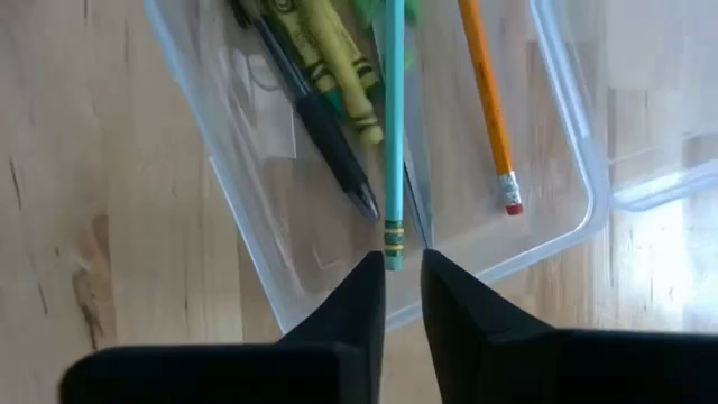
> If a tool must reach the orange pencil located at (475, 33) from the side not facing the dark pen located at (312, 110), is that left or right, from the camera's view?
Right
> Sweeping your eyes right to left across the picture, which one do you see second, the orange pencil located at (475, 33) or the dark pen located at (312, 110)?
The dark pen
